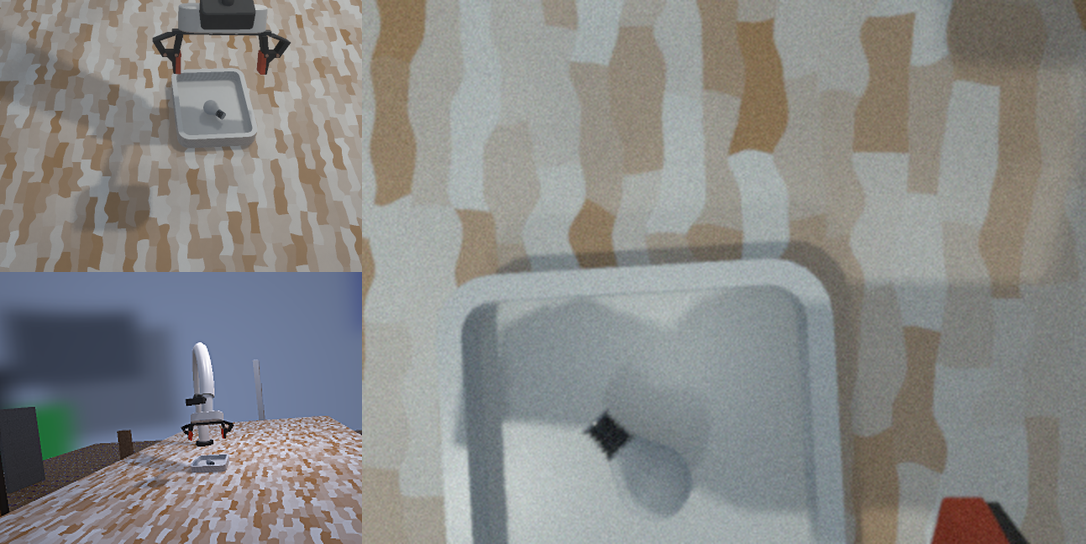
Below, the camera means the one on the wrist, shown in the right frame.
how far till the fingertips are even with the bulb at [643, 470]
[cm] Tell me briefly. 6.4 cm ahead.
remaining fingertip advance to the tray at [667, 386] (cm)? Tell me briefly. The tray at [667, 386]: 9.4 cm.
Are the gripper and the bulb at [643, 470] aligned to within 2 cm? no
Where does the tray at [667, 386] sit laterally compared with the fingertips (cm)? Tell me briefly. 0.7 cm right, more or less.
